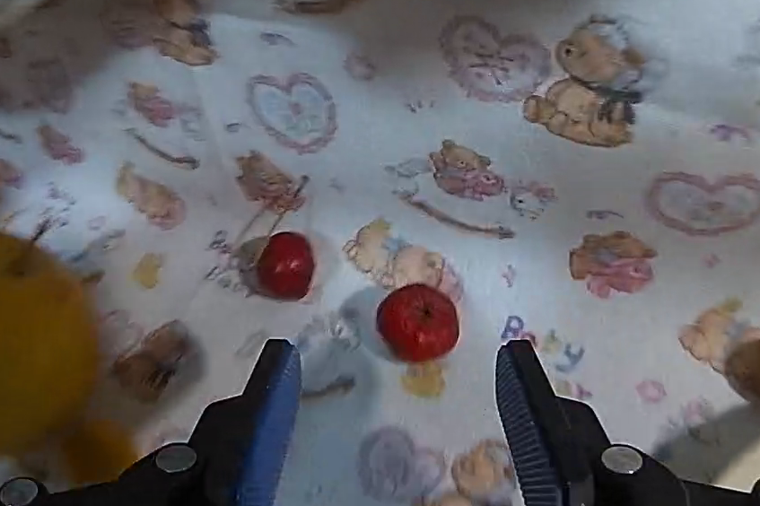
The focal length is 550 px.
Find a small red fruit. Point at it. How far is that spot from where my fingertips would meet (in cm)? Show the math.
Where the fingertips would meet: pixel (403, 363), depth ~ 12.9 cm
Small red fruit: pixel (415, 317), depth ~ 17.7 cm
Forward = object depth - fingertip depth = 17.7 - 12.9 = 4.8 cm
Right of the fingertips ~ 0.4 cm
Down from the fingertips ~ -0.2 cm
Straight-line distance = sqrt(forward**2 + right**2 + down**2) = sqrt(4.8**2 + 0.4**2 + (-0.2)**2) = 4.8 cm
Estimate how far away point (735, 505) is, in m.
0.068
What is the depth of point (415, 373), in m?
0.184
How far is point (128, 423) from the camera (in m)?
0.181
